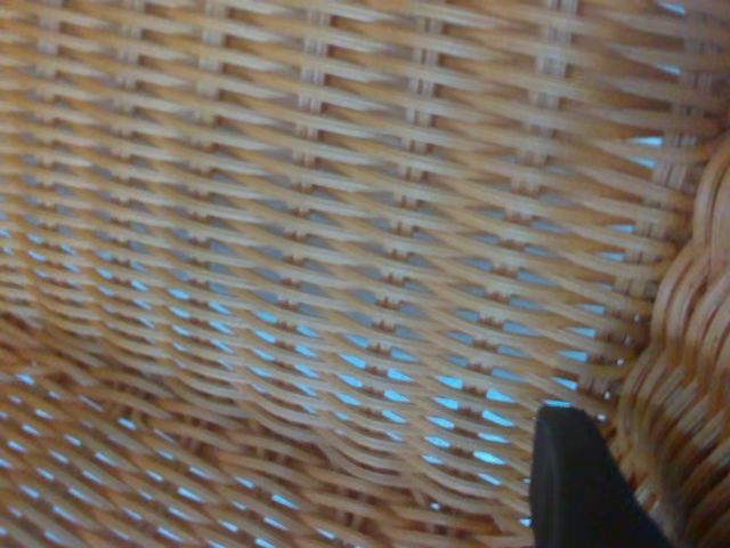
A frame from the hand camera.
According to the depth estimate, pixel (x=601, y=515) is 0.089 m from the camera.
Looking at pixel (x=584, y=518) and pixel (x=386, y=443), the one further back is pixel (x=386, y=443).
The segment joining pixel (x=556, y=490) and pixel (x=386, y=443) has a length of 0.101 m.
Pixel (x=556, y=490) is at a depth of 0.099 m.
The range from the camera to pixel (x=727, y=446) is 0.116 m.
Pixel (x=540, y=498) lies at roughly 0.119 m from the camera.
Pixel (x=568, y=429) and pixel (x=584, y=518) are 0.025 m apart.
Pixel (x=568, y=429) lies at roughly 0.111 m from the camera.
